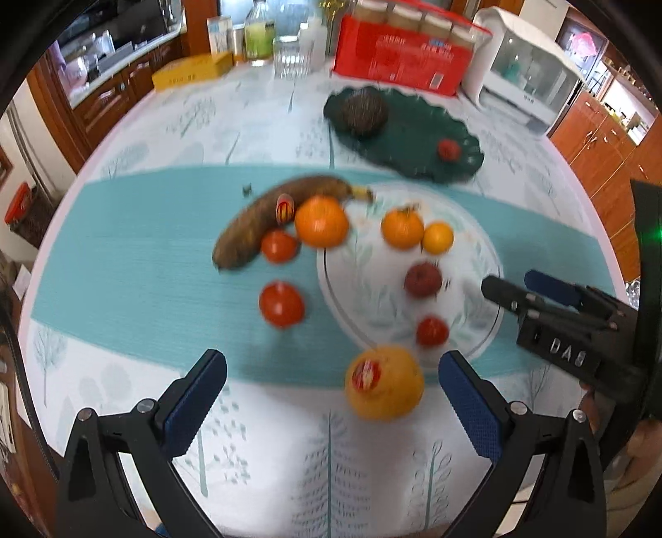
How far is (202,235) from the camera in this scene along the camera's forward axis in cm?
22.3

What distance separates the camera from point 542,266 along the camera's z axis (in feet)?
0.834

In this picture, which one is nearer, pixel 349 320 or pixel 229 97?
pixel 349 320

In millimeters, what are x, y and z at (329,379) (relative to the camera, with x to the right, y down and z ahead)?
(0, 75, 183)

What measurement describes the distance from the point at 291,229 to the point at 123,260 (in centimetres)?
18.6

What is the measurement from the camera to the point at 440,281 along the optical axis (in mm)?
200

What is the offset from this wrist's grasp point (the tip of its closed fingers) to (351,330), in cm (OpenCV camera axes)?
(1.8, 0.5, 7.0)

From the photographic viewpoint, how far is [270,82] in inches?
14.77

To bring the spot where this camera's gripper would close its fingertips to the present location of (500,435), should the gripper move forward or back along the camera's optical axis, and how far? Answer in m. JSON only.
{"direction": "back", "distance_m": 0.078}

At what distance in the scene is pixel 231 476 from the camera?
5.57 inches

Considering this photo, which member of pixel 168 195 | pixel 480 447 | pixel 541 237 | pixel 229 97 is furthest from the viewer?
pixel 229 97

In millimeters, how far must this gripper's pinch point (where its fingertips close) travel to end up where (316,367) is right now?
65

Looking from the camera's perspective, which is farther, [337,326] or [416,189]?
[416,189]

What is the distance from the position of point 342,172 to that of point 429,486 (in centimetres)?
32.6

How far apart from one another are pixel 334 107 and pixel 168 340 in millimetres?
350

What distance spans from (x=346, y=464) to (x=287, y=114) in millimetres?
431

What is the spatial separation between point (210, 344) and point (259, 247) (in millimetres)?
90

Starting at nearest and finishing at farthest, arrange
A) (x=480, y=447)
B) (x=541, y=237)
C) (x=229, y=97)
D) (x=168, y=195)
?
(x=480, y=447), (x=168, y=195), (x=541, y=237), (x=229, y=97)

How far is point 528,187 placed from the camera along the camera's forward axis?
0.324 meters

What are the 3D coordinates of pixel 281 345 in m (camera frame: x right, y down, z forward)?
(-0.037, 0.051, 0.190)

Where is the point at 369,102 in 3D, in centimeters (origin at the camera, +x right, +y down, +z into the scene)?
(5.0, -22.2, 25.9)

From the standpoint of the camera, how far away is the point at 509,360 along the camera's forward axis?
0.653 ft

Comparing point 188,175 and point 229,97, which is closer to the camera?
point 188,175

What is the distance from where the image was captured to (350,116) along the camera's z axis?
0.266 m

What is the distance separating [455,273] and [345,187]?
137mm

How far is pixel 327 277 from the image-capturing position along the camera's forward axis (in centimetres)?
21.7

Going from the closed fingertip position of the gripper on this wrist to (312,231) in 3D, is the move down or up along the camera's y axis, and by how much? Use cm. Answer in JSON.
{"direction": "up", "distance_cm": 7.4}
